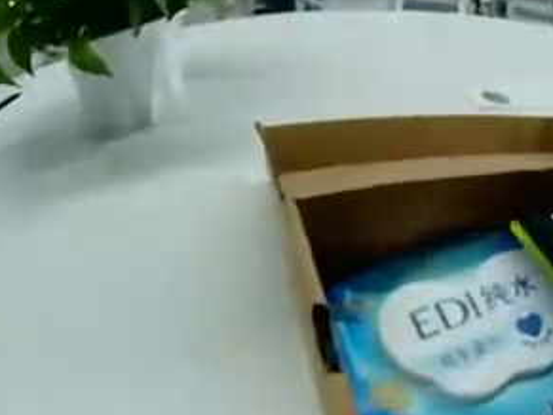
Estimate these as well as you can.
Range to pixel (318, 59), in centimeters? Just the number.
61.4
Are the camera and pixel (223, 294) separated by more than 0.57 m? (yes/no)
No
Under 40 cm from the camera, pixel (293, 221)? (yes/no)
Yes
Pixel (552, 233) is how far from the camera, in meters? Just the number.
0.191
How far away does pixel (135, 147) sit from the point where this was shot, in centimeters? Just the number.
43.8
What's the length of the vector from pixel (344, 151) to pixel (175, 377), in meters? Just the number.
0.224
